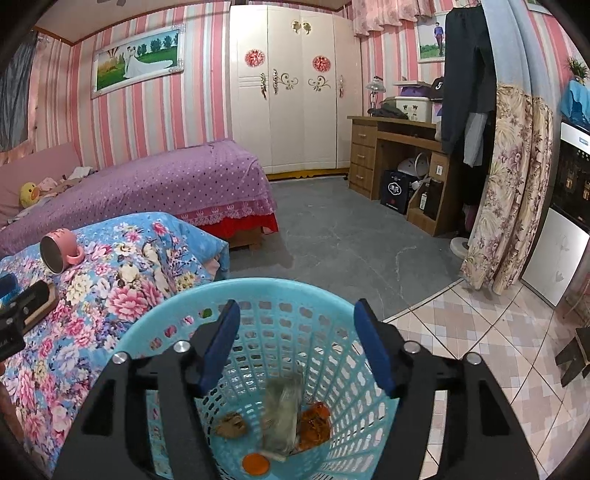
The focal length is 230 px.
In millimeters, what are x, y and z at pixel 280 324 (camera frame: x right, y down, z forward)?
(-18, 95, 253)

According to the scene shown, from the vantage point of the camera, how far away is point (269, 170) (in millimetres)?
2403

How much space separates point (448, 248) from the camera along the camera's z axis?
120.2cm

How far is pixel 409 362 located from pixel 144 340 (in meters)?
0.224

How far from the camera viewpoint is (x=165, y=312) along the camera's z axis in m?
0.198

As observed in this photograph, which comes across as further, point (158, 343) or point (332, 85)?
point (332, 85)

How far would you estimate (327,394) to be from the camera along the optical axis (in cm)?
25.3

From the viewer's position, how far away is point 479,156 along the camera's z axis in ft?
2.729

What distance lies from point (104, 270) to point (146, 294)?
85 millimetres

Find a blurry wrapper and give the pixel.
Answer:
(282, 417)

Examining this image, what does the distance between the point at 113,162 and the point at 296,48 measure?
2641 mm

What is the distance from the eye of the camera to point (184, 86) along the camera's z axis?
81.52 inches

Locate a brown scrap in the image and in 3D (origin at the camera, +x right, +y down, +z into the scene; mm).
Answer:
[231,425], at (-98, 277, 252)

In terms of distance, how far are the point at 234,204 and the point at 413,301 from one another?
0.907m

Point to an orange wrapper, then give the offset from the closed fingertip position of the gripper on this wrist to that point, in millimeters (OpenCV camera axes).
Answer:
(313, 425), offset (26, 234, 127)

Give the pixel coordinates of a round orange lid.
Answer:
(255, 463)

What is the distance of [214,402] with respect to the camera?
10.33 inches

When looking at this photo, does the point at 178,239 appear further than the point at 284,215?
No

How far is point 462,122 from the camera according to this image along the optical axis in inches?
32.25

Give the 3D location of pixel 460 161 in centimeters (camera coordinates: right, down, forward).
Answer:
(103.1, -50.8, 107.9)
